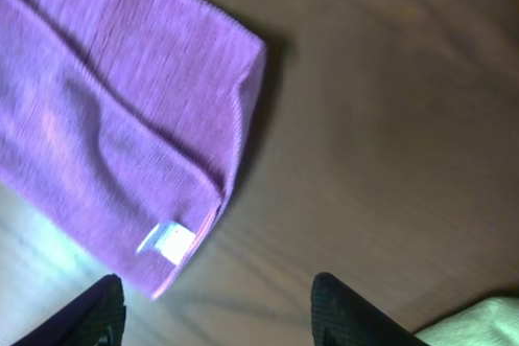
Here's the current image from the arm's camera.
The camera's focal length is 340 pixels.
> If this photo were mirrored side-to-side, on which side of centre would the purple cloth near <87, 86> be: left or right?
right
> For the shortest reach from an image edge to the purple cloth near <87, 86>, should the arm enter from the right or left edge?
left
> Would someone who claims the small white tag near <170, 238> lies right of the image centre be mistaken?
yes
